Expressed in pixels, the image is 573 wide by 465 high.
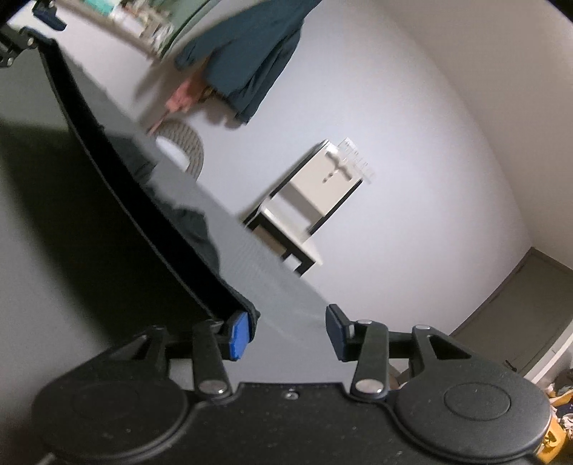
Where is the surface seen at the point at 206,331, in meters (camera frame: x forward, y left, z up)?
(0.084, 0.028, -0.028)

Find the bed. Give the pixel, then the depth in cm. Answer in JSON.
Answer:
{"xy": [250, 257], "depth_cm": 49.8}

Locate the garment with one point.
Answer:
(143,200)

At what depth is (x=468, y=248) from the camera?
73.60 inches

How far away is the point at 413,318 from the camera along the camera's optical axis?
2039 millimetres

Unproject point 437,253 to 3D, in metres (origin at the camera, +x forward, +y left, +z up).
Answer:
(1.865, -1.161, -0.042)

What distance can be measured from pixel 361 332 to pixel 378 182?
1.75m

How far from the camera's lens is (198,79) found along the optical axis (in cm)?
114.8

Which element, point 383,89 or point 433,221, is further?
point 433,221

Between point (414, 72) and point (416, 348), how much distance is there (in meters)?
2.04

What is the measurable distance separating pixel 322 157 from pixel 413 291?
1268 millimetres

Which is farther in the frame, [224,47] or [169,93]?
[169,93]

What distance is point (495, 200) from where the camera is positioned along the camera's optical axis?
174.1cm

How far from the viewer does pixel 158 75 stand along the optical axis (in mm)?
1186

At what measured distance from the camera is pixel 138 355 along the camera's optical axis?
0.07 m

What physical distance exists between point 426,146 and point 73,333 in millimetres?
2011

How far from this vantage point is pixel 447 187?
1704 mm

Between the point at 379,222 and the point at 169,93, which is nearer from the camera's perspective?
the point at 169,93

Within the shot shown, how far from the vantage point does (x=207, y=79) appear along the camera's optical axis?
1068 mm
